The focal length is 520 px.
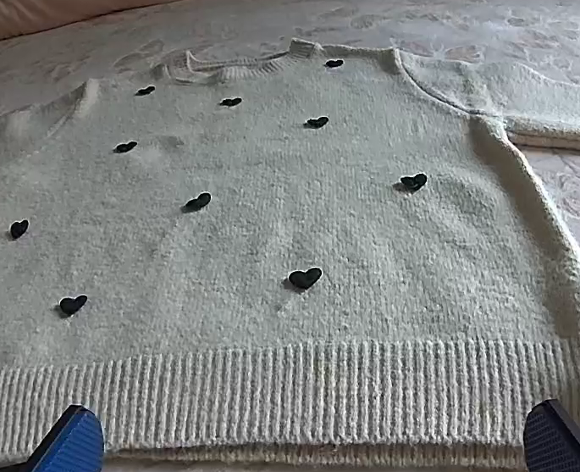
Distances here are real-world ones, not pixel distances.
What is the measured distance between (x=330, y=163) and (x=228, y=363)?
0.21 meters

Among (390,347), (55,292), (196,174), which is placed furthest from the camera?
(196,174)

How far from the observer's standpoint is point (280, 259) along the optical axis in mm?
345

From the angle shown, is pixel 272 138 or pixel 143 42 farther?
pixel 143 42

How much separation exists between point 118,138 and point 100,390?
0.31 m

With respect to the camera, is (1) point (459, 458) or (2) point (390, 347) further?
(2) point (390, 347)

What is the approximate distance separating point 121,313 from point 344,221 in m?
0.16

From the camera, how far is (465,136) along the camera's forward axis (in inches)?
17.43

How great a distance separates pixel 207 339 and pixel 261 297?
1.74 inches

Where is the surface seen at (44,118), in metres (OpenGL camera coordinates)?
(-0.304, 0.148, -0.590)

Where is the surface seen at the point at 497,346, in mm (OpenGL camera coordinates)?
(113, -59, -267)

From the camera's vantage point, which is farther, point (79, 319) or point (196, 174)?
point (196, 174)

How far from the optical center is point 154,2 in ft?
3.27

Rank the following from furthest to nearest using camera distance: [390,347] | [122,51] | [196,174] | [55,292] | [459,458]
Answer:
[122,51] > [196,174] > [55,292] > [390,347] > [459,458]

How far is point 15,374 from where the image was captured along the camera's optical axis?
28.5cm

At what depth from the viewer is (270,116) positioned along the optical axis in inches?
20.08

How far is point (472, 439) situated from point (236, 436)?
0.380ft

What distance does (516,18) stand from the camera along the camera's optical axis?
0.77m

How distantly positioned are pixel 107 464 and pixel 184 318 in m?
0.10

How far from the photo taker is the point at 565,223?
35.6cm

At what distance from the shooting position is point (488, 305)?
11.45 inches

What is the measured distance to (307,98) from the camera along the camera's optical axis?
0.53m

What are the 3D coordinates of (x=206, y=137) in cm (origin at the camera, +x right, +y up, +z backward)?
(-7.9, 9.3, -48.8)
